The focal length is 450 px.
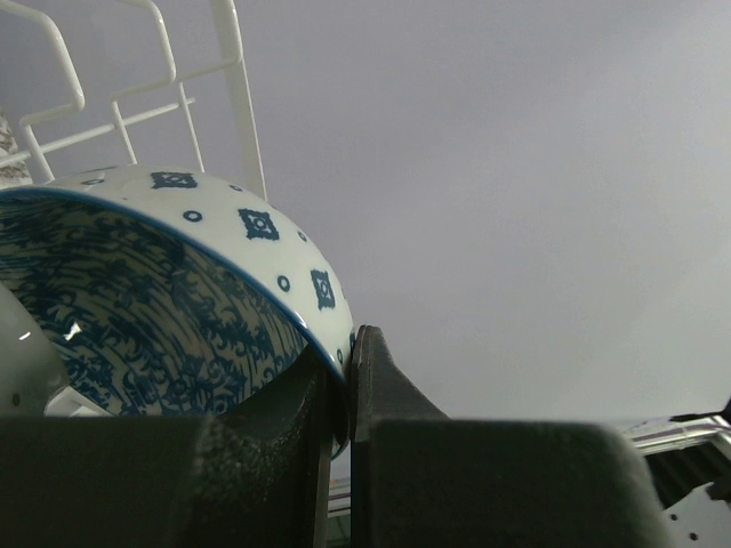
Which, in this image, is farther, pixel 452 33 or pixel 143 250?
pixel 452 33

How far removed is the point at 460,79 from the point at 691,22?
245 millimetres

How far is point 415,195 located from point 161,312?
38.5 centimetres

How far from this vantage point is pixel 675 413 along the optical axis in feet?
2.611

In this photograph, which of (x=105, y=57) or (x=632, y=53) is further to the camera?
(x=632, y=53)

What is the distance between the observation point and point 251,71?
420mm

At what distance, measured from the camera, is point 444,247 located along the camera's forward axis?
21.58 inches

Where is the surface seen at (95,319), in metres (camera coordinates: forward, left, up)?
(0.158, 0.097, -0.014)

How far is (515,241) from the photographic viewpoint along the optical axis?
559 mm

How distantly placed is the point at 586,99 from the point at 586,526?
54.4cm

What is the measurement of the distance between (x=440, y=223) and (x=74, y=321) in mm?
427

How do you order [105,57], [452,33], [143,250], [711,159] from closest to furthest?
1. [143,250]
2. [105,57]
3. [452,33]
4. [711,159]

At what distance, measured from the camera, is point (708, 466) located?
80.8 centimetres

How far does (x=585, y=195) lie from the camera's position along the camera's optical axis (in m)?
0.539

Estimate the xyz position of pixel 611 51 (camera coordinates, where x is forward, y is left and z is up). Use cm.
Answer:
(45.8, -25.1, 23.6)

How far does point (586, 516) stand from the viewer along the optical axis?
30 mm

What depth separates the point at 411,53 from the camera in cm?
43.3

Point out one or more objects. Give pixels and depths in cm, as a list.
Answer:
- blue-patterned bowl (173, 297): 15.9 cm
